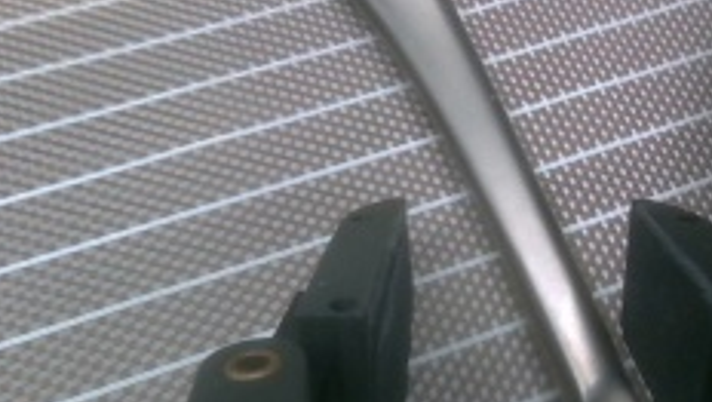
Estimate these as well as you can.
Can you tell how far the striped placemat at (112, 151) is from the camera? No need to be exact. Reply in plain English. -> The range from the camera to the striped placemat at (112, 151) is 13 cm.
What's the z-distance of the metal utensil handle at (495, 151) from the camera? No need to be exact. Reply in plain English. -> The distance between the camera and the metal utensil handle at (495, 151) comes out to 12 cm.
I want to know how far the metal utensil handle at (495, 151) is from the striped placemat at (112, 151). No need to be exact. Reply in plain English. -> The segment joining the metal utensil handle at (495, 151) and the striped placemat at (112, 151) has a length of 7 cm.
Pixel (4, 222) closer than pixel (695, 259)? Yes or no? -> No.
How far is pixel (13, 378) from where the picture was taken? No need to be exact. Reply in plain English. -> Relative to the camera, pixel (13, 378) sits at a depth of 11 cm.
In this picture, how far from the camera is pixel (201, 167)? No need to be exact. Reply in plain English. -> Pixel (201, 167) sits 13 cm from the camera.
distance from camera to pixel (7, 228)? No need to be exact. Reply in plain English. -> The picture puts pixel (7, 228) at a depth of 12 cm.
